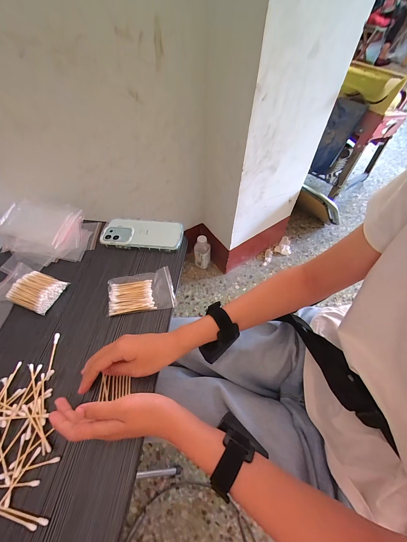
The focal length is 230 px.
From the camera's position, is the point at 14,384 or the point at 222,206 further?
the point at 222,206

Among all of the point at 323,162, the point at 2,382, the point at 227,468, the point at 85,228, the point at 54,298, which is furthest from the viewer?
the point at 323,162

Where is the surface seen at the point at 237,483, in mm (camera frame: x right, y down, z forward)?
(35, 219, 233)

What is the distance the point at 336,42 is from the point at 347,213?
89.2 centimetres

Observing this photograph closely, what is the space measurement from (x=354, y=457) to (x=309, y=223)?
106.1cm

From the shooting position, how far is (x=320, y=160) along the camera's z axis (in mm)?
1056

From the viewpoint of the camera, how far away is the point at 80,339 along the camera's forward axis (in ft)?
1.220

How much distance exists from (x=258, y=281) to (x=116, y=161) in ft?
2.320

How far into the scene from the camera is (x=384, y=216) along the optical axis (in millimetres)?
245

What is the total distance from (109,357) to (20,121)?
47.7cm

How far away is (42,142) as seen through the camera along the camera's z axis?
0.476 metres

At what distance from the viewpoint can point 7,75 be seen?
0.382 m

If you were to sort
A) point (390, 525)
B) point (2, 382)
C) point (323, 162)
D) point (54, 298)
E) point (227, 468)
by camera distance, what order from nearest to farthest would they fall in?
point (227, 468), point (390, 525), point (2, 382), point (54, 298), point (323, 162)

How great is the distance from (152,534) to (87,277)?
0.699 meters

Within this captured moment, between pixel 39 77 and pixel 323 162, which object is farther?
pixel 323 162

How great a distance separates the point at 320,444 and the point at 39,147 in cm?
74.1

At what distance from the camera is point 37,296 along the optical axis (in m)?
0.383

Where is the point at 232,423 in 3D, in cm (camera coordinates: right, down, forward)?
(4.0, 20.8, 30.9)

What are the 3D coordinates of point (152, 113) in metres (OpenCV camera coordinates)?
(-0.121, -0.375, 0.538)

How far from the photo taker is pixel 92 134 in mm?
549

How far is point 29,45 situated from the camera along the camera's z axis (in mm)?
382

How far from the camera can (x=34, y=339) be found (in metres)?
0.368

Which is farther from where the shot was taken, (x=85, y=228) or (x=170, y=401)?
(x=85, y=228)
